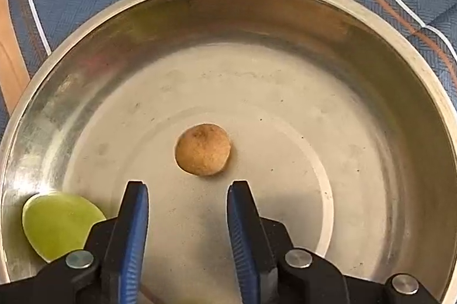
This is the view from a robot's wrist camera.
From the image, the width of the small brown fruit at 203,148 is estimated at 25 mm.
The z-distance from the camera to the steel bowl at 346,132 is 161 mm.
